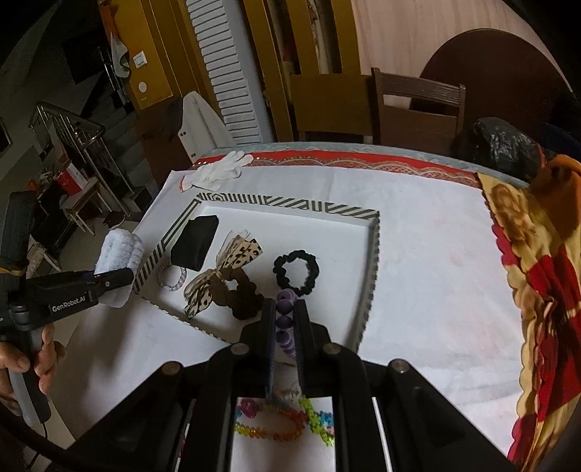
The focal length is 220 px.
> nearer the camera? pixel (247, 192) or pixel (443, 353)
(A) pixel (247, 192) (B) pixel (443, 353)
(B) pixel (443, 353)
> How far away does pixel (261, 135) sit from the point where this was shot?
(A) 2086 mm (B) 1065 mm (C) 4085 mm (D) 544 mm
(B) 1065 mm
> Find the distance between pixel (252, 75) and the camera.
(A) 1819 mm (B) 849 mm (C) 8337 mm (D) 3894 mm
(B) 849 mm
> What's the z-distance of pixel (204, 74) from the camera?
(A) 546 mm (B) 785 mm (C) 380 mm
(B) 785 mm
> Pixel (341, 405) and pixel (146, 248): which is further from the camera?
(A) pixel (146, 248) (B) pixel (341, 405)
(A) pixel (146, 248)
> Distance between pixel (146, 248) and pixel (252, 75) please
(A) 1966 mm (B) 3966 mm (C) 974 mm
(C) 974 mm
